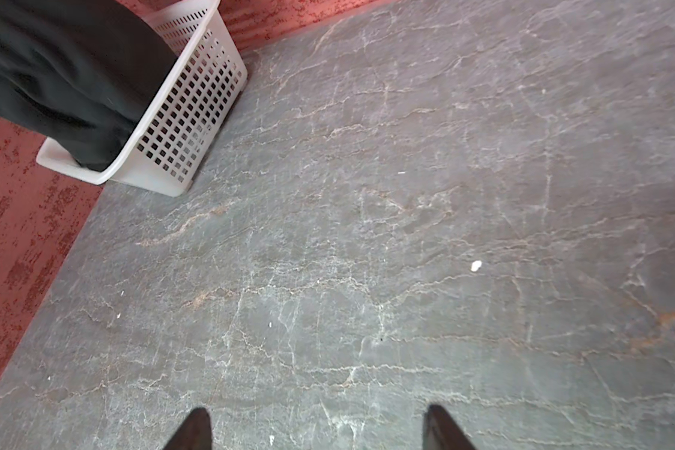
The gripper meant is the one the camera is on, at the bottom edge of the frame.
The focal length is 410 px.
> How much reach is still needed along the approach axis to get level with the white basket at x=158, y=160 (inches)?
15.2
> How far should you strafe to line up with the white basket (inches)?
6.8 left
